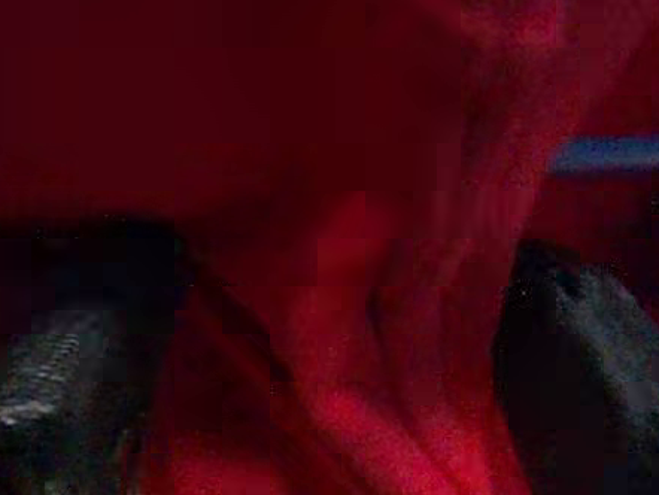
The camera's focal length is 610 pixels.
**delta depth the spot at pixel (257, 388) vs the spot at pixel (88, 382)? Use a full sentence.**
Measured from the camera, the spot at pixel (257, 388) sits behind the spot at pixel (88, 382) by 1.8 inches.

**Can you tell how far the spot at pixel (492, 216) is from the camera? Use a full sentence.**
The distance between the lens and the spot at pixel (492, 216) is 3.0 inches.

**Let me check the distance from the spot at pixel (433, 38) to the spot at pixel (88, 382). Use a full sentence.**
Measured point to point, the spot at pixel (433, 38) and the spot at pixel (88, 382) are 2.0 inches apart.

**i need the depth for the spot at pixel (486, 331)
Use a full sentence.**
The spot at pixel (486, 331) appears at a camera distance of 3.4 inches.

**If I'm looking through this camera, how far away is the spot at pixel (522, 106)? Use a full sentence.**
Along the camera's viewing axis, the spot at pixel (522, 106) is 2.7 inches out.

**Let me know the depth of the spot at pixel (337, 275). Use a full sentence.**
The camera's distance to the spot at pixel (337, 275) comes out to 3.4 inches.

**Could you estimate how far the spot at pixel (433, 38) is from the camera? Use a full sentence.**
Seen from the camera, the spot at pixel (433, 38) lies at a depth of 2.6 inches.

